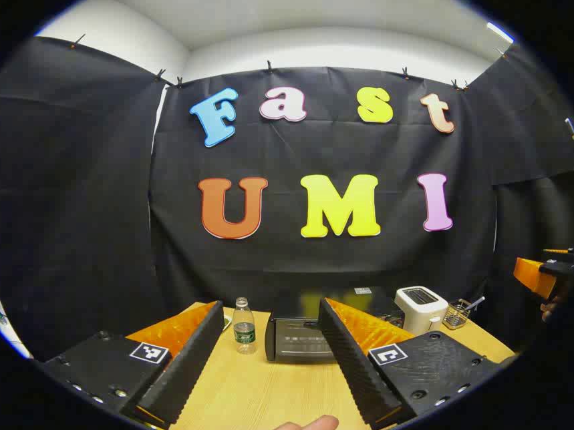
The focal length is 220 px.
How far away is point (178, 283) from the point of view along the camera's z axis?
0.891m

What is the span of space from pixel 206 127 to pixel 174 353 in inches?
42.89

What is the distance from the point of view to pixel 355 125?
0.913 m

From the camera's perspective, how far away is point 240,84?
931 mm

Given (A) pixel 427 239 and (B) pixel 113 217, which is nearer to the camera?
(B) pixel 113 217

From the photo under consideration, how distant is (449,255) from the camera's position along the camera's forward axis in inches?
32.41

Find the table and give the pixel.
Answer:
(266, 393)

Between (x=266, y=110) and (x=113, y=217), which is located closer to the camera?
(x=113, y=217)

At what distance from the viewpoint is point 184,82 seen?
3.186 ft

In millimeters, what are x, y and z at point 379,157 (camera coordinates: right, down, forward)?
(442, -303, 908)

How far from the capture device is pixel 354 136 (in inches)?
36.03

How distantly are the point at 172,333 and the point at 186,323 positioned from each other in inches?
0.60

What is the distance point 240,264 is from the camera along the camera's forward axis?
89.4 cm

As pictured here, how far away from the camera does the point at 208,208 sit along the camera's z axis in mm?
910

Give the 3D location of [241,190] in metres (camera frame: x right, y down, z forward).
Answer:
(-0.200, -0.122, 0.920)

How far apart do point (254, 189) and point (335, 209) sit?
36.6 cm

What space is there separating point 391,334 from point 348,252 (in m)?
0.827
